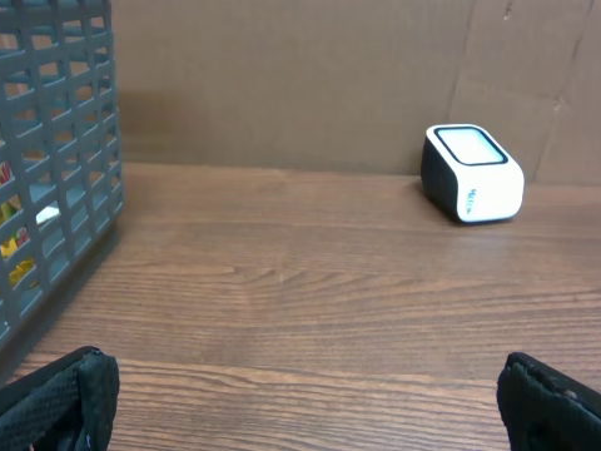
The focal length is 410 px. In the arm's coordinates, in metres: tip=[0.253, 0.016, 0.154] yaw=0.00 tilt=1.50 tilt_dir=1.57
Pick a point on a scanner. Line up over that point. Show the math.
Scanner: pixel (471, 174)
Going straight down, the gripper lands: below the picture
Error right in the picture ≈ 0.198 m
Error up in the picture ≈ 0.369 m
Picture right, in the arm's axes = (cos(yaw), sin(yaw)) = (cos(0.00), sin(0.00)) = (1.000, 0.000)
Picture up, in the arm's axes = (-sin(yaw), cos(yaw)) = (0.000, 1.000)
Move = error right × picture right + error up × picture up = 0.198 × (1.000, 0.000) + 0.369 × (0.000, 1.000) = (0.198, 0.369) m
Goal = tip + move = (0.253, 0.016) + (0.198, 0.369) = (0.451, 0.385) m
Length of the move = √(0.198² + 0.369²) = 0.419 m
Lined up before the move (within 0.02 m)? 0.419 ≥ 0.02, so no
